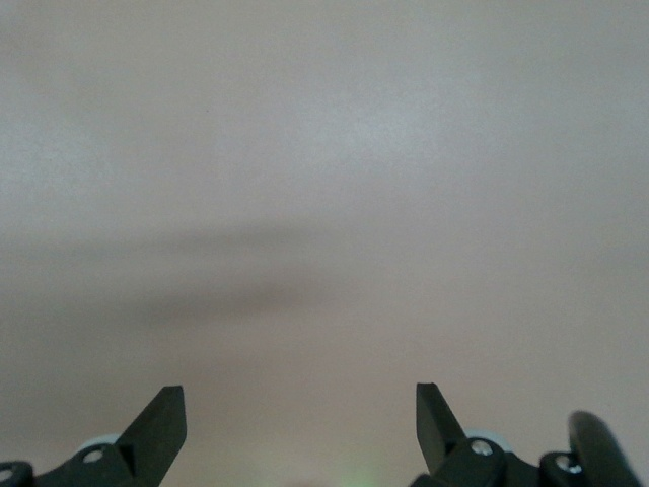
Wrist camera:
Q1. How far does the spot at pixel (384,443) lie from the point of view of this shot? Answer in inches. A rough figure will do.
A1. The spot at pixel (384,443) sits about 27 in away.

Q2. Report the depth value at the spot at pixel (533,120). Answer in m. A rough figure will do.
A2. Its depth is about 0.59 m.

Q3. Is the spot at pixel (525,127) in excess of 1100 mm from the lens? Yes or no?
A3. No

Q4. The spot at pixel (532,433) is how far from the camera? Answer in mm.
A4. It's roughly 694 mm from the lens.

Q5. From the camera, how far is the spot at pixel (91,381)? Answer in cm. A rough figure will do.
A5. Somewhere near 65 cm.

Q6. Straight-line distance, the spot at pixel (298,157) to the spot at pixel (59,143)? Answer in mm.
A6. Estimated: 356 mm.

